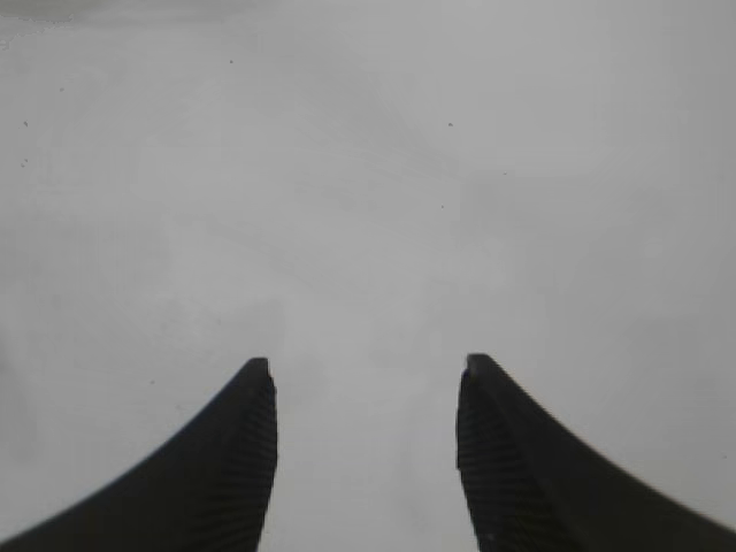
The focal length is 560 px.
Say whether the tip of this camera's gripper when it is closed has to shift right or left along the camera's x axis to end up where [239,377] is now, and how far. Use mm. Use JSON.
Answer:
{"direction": "left", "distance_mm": 23}

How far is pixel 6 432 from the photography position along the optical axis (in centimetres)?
27.1

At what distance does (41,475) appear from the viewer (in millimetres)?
278

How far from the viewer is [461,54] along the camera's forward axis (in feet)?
0.831

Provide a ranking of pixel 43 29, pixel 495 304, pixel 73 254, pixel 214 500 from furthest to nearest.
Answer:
1. pixel 495 304
2. pixel 73 254
3. pixel 43 29
4. pixel 214 500

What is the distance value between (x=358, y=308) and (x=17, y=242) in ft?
0.508

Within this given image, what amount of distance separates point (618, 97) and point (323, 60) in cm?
13.7

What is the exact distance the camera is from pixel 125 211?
25.3cm

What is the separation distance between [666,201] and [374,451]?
19.2 cm

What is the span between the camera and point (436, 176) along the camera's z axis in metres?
0.264

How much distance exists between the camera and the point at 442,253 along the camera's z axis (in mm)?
273

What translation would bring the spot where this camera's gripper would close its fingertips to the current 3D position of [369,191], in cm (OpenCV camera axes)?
(0.1, -5.5, 14.1)

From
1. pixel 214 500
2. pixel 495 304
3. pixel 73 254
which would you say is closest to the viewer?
pixel 214 500

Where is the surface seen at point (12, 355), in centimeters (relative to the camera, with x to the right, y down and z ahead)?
(-16.5, 4.7, 26.3)

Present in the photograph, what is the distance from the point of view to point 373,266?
27.1cm

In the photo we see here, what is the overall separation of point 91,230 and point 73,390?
0.079 metres

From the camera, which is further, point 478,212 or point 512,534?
point 478,212

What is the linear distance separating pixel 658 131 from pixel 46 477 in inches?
13.36

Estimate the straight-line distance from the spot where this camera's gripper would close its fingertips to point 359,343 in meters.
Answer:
0.159

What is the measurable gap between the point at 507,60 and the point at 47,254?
0.734 ft

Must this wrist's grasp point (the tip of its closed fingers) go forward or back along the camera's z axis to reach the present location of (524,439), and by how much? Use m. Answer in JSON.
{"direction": "back", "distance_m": 0.037}

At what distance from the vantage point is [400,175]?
26.2 cm

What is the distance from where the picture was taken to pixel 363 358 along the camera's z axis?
281mm

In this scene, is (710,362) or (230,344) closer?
(230,344)

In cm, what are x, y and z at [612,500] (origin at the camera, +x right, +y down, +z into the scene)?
(2.9, 3.0, 6.8)

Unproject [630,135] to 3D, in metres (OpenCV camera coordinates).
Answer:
(0.123, -0.056, 0.269)
